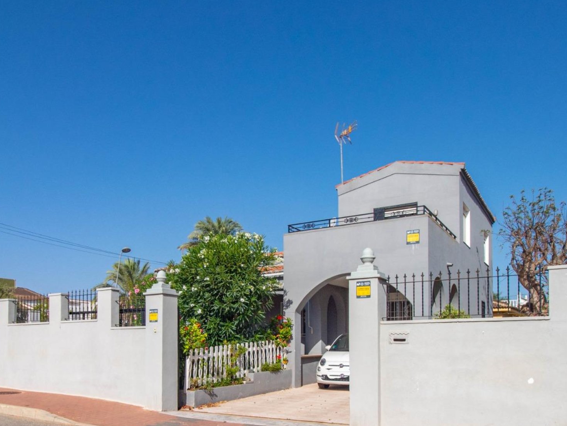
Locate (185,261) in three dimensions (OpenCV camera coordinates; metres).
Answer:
(-2.73, 1.37, 16.47)

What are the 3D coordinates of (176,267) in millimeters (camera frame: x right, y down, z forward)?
(-3062, 1556, 16864)

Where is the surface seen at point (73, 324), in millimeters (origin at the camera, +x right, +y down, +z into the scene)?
(-5229, 2778, 14569)

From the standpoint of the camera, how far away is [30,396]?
1427cm

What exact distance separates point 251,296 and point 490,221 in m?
16.5

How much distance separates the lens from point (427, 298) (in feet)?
52.2

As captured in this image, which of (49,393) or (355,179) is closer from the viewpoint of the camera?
(49,393)

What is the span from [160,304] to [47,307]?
526 centimetres

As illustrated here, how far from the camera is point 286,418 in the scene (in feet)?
38.5

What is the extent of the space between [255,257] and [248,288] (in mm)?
1042

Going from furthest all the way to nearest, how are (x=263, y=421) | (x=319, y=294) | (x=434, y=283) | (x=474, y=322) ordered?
(x=319, y=294) > (x=434, y=283) > (x=263, y=421) > (x=474, y=322)

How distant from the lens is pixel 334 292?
22.3 m

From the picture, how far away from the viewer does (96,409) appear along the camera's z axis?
40.9 ft

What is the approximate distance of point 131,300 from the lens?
48.1 feet

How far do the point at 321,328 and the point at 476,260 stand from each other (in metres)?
7.12

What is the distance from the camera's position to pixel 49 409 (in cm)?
1232

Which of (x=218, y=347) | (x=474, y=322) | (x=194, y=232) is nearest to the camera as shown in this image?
(x=474, y=322)

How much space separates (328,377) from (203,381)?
4.35 metres

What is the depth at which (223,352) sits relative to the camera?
569 inches

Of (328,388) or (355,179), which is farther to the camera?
(355,179)

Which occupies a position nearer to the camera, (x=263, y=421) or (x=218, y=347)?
(x=263, y=421)

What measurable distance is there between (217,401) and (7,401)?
4.85m

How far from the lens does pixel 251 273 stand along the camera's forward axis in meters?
16.4
